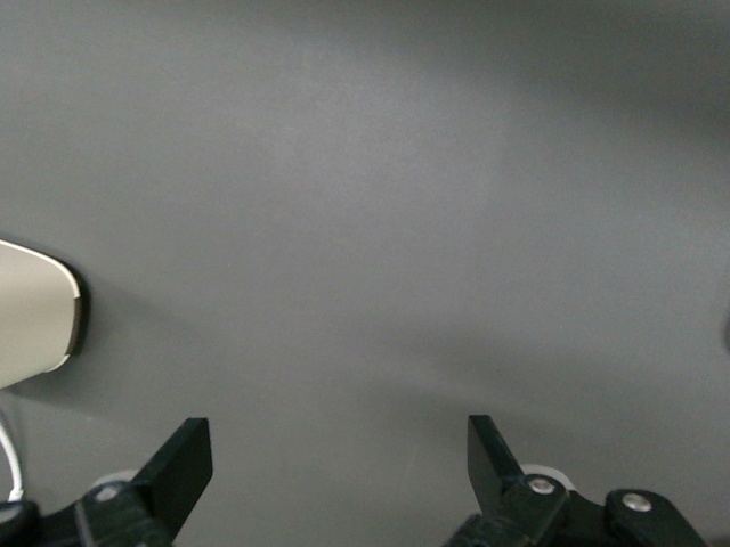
### Please identify which of the spot at pixel (170, 207) and the spot at pixel (711, 161) is nearest the camera.
Of the spot at pixel (170, 207) and the spot at pixel (711, 161), the lower depth value goes to the spot at pixel (711, 161).

### How far from the camera would you say the spot at pixel (301, 132) is?
The depth of the spot at pixel (301, 132) is 45.1 centimeters.

### From the camera, how far is the spot at pixel (135, 48)?
The range from the camera to the spot at pixel (135, 48) is 46.0 centimeters.

